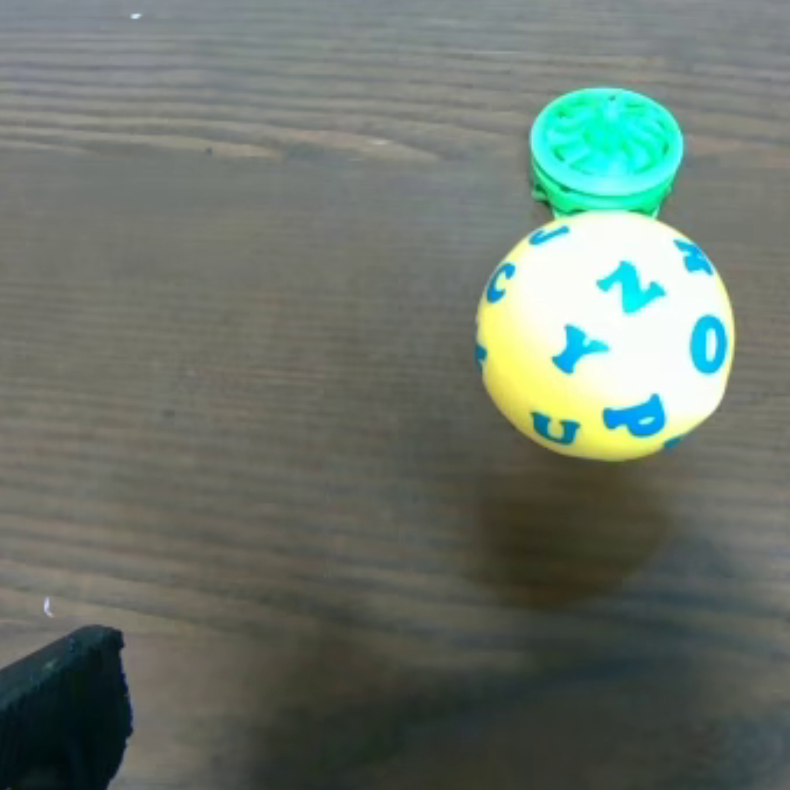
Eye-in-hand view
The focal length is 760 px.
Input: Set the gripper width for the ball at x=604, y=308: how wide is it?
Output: 60 mm.
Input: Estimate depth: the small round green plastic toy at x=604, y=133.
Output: 257 mm.
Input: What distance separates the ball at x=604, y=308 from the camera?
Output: 168 mm.
